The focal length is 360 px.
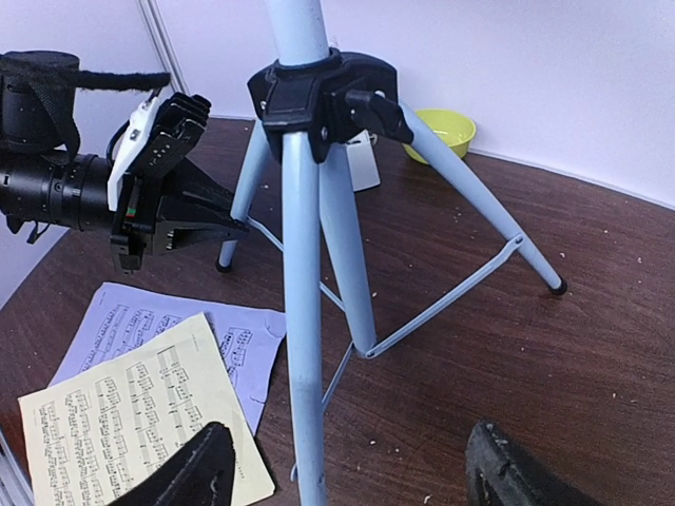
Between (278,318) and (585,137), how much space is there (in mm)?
481

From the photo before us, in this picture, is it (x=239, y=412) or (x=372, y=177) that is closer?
(x=239, y=412)

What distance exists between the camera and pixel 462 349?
1.022 ft

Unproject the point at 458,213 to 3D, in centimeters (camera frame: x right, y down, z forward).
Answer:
(14.3, -4.6, 42.7)

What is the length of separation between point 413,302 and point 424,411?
11.4cm

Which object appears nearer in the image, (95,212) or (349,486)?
(95,212)

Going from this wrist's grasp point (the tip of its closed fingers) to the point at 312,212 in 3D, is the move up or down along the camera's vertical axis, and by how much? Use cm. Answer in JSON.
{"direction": "up", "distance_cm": 7.0}

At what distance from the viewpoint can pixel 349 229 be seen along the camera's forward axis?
202mm

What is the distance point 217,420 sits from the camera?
11.57 inches

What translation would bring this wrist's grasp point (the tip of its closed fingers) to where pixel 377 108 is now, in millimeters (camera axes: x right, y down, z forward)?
(13, -116, 53)

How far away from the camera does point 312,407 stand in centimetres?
15.1

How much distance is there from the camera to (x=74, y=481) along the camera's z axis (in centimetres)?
25.0

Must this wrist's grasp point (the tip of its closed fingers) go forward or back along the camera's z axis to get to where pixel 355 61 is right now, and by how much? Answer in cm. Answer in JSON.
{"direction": "forward", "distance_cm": 6.0}

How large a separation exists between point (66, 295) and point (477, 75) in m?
0.69

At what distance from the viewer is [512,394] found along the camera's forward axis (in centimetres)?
27.4

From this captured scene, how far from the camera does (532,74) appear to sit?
0.40 m

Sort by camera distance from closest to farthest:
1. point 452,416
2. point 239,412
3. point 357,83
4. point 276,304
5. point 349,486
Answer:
point 357,83 < point 349,486 < point 452,416 < point 239,412 < point 276,304

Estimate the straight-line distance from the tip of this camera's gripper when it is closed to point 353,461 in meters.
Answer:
0.21

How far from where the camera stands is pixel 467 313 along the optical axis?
1.101ft

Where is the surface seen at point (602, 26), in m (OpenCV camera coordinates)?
(0.323, -0.278, 0.301)

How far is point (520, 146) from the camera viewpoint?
487mm

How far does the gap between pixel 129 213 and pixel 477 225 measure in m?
0.36

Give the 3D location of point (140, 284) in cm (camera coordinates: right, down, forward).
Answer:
(-26.9, 4.4, 42.5)

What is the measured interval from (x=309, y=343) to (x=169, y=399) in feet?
0.84

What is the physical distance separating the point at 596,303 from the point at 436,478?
24.5cm

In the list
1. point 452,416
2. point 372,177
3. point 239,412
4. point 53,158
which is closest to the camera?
point 53,158
